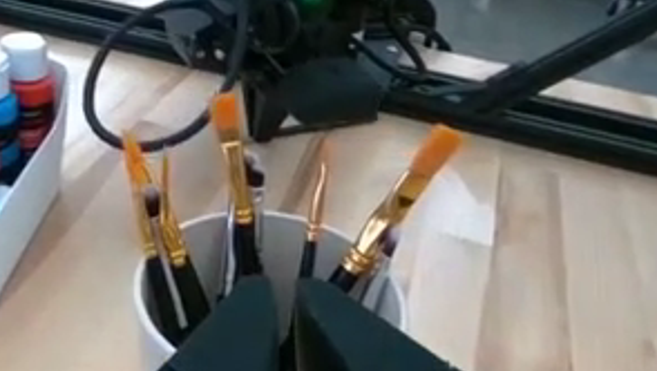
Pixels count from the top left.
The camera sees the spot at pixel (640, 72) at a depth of 3426 mm.
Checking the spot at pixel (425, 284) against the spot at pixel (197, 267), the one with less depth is the spot at pixel (197, 267).
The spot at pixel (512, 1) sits 3996 mm from the camera.
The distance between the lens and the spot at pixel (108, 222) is 447 mm.
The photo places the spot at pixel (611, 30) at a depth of 585 mm.
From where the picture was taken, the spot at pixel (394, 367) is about 76 mm away.
